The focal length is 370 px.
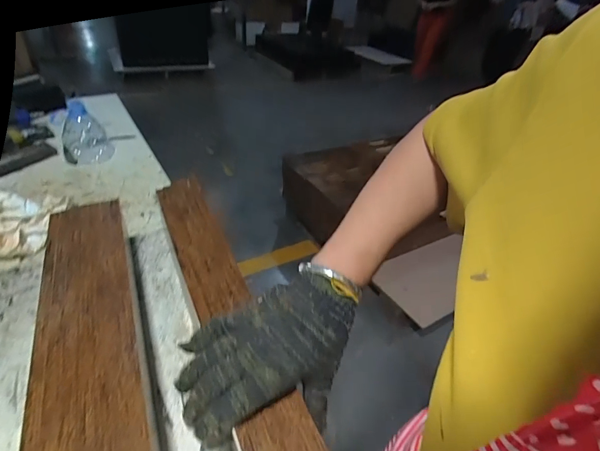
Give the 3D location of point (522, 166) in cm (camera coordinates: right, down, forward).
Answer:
(12.9, -3.4, 21.4)

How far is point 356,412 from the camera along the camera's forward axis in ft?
4.320

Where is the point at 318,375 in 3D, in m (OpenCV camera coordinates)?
(0.016, 0.130, 0.320)

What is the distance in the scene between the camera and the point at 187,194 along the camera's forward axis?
0.556 metres

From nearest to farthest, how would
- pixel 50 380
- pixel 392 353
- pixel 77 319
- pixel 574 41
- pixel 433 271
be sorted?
pixel 574 41, pixel 50 380, pixel 77 319, pixel 392 353, pixel 433 271

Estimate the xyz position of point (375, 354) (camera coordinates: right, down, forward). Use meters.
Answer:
(0.292, 0.496, 1.423)

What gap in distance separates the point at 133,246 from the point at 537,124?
1.868ft

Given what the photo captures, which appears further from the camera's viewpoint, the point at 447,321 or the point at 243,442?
the point at 447,321

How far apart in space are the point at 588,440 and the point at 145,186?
801 mm

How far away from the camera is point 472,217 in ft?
0.795

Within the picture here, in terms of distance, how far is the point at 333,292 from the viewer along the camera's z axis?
0.322 m

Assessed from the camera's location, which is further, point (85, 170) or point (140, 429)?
point (85, 170)

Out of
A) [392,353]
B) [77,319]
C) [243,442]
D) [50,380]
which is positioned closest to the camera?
[243,442]

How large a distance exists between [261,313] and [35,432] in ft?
0.625

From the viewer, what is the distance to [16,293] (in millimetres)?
506

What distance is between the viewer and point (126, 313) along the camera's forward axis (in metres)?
0.375

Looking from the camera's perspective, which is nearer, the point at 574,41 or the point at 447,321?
the point at 574,41

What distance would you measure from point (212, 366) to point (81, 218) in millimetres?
320

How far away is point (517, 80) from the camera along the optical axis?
25.2 centimetres

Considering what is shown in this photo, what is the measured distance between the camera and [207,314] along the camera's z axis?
38.3 centimetres

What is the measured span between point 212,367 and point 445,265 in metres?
1.496

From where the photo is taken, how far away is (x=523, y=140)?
0.720 feet

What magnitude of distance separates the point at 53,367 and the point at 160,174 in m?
0.557
